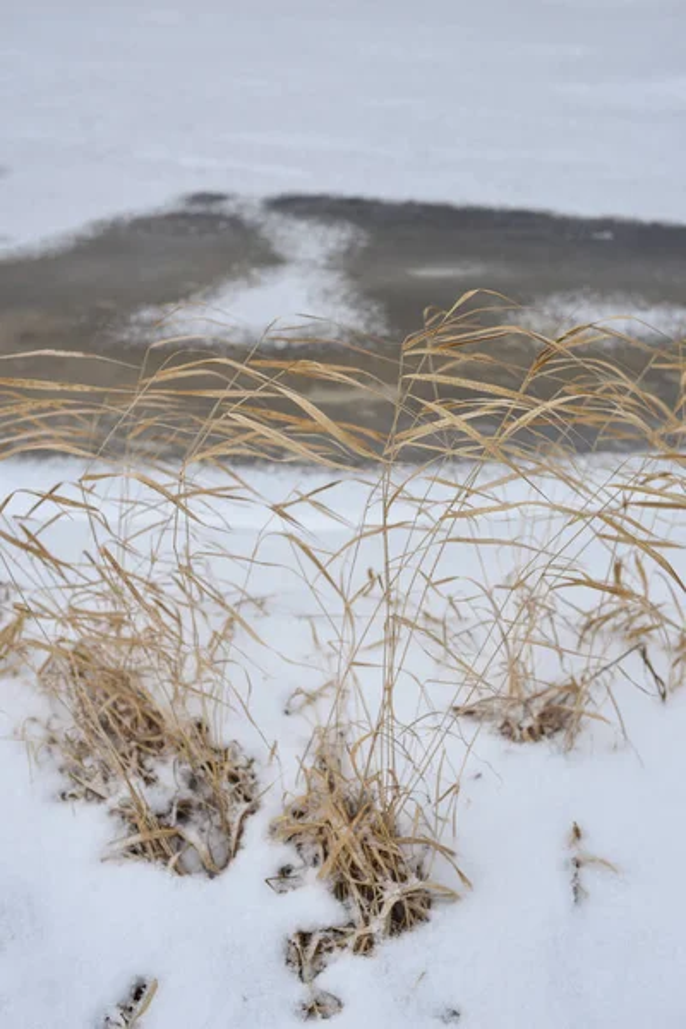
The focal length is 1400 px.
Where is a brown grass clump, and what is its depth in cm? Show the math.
Location: (352, 865)
Edge pixels: (324, 741), (371, 952)
Size in pixels = √((371 - 324)² + (952 - 741)²) = 216 px
Actual size ≈ 33.0 cm
Depth = focal length · actual size / size in pixels = 1400 · 33.0 / 216 = 213.9 cm
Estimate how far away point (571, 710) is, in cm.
237.3
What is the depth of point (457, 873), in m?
2.191
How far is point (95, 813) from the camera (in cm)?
227.2
